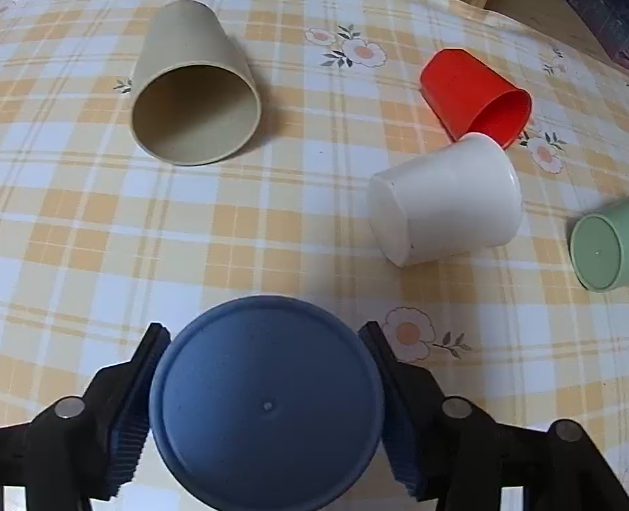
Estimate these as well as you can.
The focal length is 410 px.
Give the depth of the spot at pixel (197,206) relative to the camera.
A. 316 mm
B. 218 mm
B
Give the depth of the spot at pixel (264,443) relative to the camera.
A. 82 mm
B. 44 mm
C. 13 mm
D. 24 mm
A
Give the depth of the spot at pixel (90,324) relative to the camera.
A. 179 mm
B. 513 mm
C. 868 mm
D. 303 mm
A
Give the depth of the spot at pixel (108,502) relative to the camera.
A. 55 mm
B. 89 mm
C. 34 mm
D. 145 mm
D
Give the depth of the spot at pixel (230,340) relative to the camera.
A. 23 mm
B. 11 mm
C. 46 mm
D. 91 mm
D
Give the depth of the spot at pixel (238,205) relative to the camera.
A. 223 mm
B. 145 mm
A
